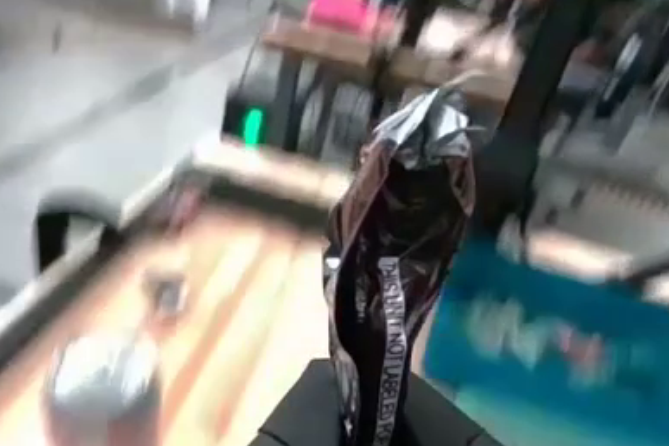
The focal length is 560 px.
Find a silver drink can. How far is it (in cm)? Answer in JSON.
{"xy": [102, 400], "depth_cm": 29.1}
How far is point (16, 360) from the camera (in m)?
0.455
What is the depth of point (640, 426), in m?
0.448
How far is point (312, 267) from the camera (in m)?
0.645
